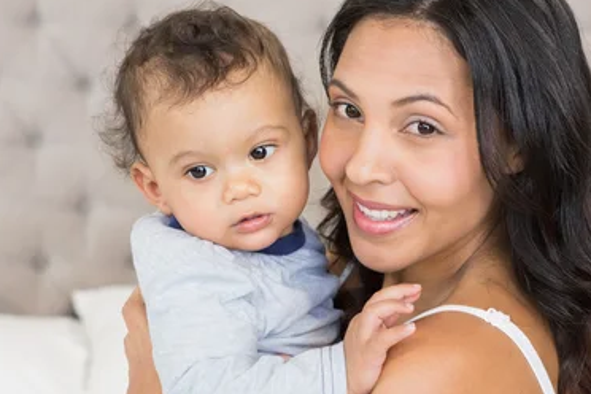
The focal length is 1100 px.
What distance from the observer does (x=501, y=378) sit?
1.20 meters

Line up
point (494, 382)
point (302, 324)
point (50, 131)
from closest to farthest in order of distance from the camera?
point (494, 382) < point (302, 324) < point (50, 131)

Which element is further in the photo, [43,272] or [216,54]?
[43,272]

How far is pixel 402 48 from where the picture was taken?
1.31 meters

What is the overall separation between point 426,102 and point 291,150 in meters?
0.19

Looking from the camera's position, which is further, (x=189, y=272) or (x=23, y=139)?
(x=23, y=139)

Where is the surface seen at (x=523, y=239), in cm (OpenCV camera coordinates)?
(28, 5, 139)

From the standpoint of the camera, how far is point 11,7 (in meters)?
2.97

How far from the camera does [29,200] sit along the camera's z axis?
9.86 ft

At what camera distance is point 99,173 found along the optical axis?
300 cm

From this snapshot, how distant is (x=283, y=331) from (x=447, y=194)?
0.88 ft

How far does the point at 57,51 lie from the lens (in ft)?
9.80

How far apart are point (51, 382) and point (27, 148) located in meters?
0.70

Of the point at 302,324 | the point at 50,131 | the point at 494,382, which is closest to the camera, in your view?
the point at 494,382

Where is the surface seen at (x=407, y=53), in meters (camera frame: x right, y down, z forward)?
(0.13, -0.17, 1.31)

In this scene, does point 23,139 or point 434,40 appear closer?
point 434,40

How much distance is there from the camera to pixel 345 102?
4.58 feet

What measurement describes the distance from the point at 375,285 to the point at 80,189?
1.54 m

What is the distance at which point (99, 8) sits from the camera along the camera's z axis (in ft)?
9.78

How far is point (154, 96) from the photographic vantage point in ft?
4.47

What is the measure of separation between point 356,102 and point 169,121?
0.23m

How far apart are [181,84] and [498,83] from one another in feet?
1.23

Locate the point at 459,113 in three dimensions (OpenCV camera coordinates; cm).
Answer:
(19, -10, 130)
